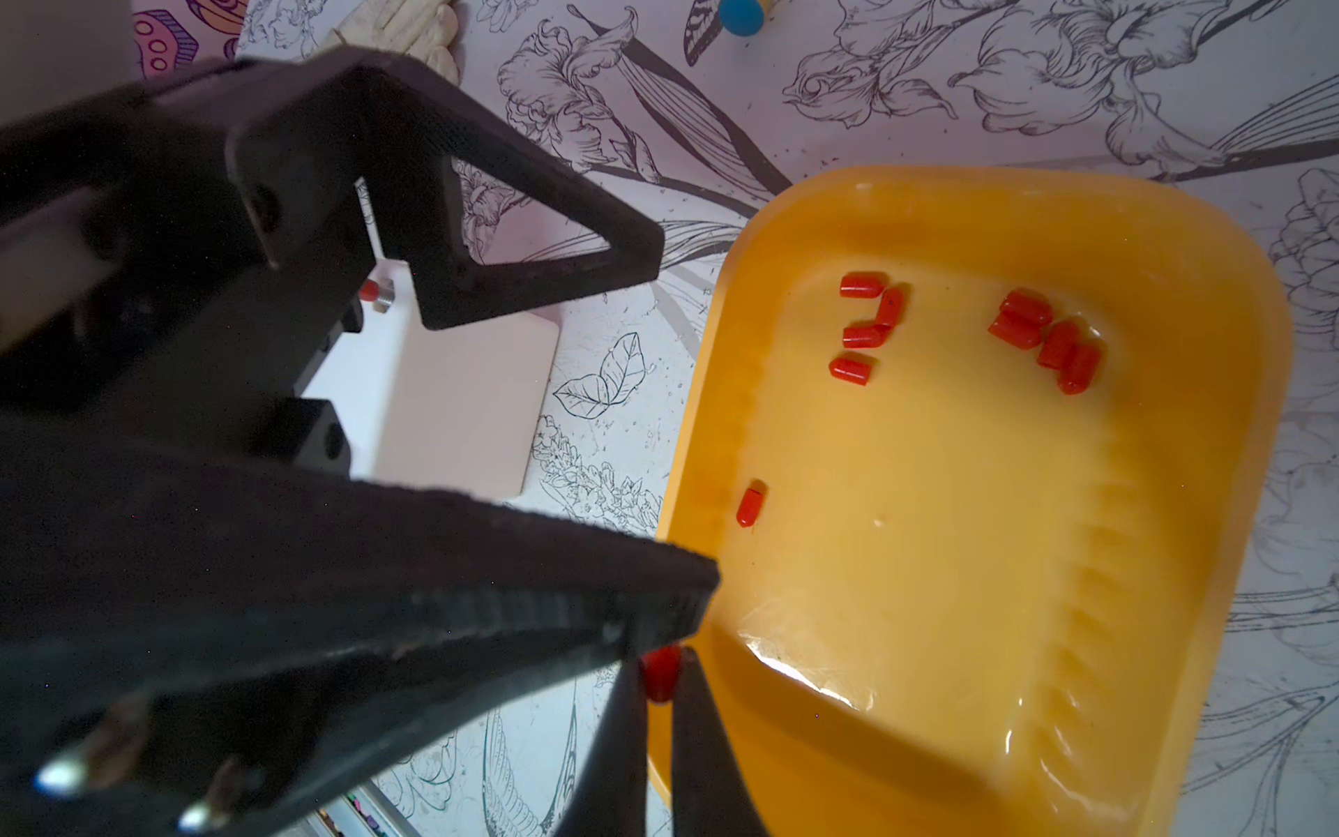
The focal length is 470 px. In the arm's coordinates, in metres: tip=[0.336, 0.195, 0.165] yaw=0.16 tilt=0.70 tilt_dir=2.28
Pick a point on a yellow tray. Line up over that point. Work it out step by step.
Yellow tray: at (955, 643)
Spot straight below the gripper: (659, 679)
Error right in the picture: about 0.072 m
Error up in the picture: about -0.030 m, ignoring height (the point only appears above the landing spot because of the viewpoint)
Picture right, in the arm's axes = (cos(yaw), sin(yaw)) = (cos(0.16), sin(0.16)) = (0.987, 0.159)
Picture up, in the arm's axes = (-sin(yaw), cos(yaw)) = (-0.159, 0.987)
Move = error right * picture right + error up * picture up = 0.072 * (0.987, 0.159) + (-0.030) * (-0.159, 0.987) = (0.076, -0.018) m
New position = tip + move = (0.336, 0.195) + (0.076, -0.018) = (0.412, 0.177) m
Length of the move = sqrt(0.076^2 + (-0.018)^2) = 0.078 m
Lined up before moving (within 0.02 m)? 0.078 >= 0.02, so no
